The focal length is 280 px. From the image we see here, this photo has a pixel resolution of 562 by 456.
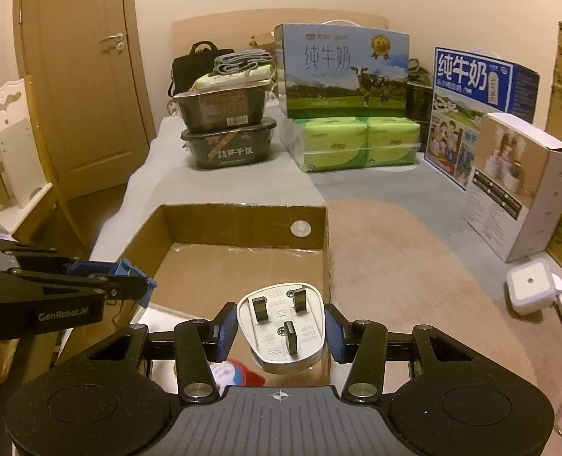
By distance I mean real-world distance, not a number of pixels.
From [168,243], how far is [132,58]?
1.554m

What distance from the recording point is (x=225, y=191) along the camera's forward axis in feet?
1.636

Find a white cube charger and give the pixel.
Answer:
[529,287]

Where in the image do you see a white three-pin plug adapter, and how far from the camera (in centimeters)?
[280, 326], 12.9 centimeters

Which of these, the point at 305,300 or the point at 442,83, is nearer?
the point at 305,300

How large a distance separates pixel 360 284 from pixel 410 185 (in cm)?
28.2

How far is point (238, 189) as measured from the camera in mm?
503

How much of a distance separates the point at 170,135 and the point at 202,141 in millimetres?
401

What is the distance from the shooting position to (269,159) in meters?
0.605

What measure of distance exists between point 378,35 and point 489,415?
61.2 centimetres

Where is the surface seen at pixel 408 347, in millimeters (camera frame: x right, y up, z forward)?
(43, -40, 81)

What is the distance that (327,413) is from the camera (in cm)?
4.8

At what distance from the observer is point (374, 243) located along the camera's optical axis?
0.360 meters

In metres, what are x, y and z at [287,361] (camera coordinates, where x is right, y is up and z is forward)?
(0.003, -0.060, 0.116)

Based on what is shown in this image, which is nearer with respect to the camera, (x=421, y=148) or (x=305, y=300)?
(x=305, y=300)

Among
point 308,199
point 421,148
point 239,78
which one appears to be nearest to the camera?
point 308,199

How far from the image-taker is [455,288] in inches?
11.22

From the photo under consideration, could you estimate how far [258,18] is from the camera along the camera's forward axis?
1.244 meters

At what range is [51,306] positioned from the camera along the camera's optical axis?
9.5 cm

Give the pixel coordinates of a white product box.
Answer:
[520,185]

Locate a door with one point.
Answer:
[86,95]
